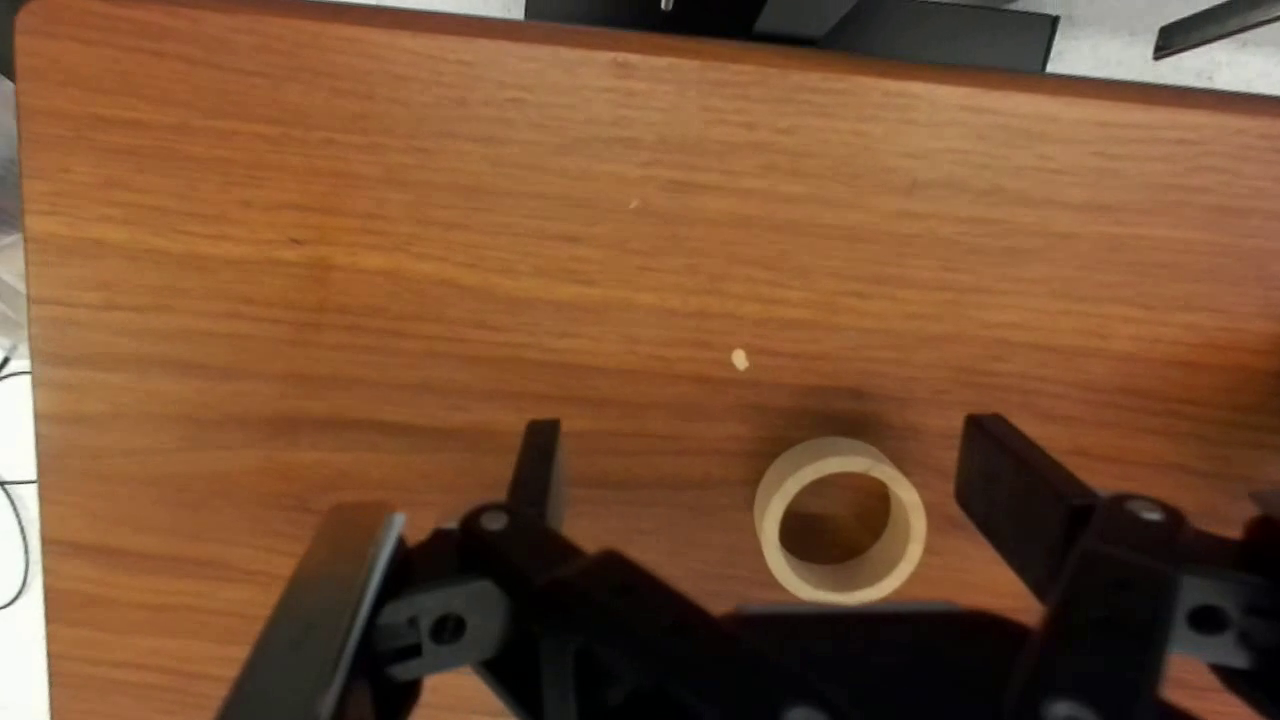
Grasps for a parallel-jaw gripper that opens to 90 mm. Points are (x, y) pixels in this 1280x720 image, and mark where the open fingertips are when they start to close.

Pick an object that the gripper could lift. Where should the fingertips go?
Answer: [[724, 563], [940, 454]]

